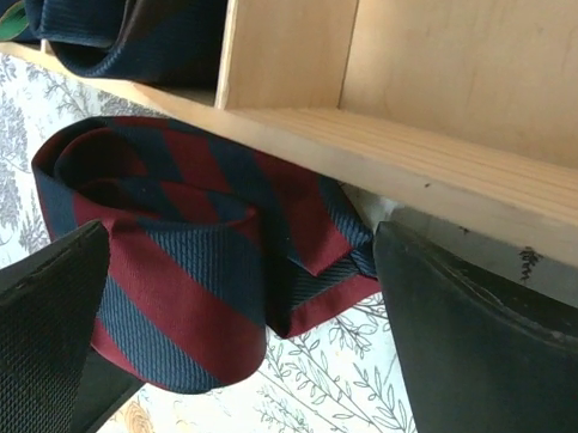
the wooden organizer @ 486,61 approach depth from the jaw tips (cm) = 1.8
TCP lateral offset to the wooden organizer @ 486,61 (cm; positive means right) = 5.8
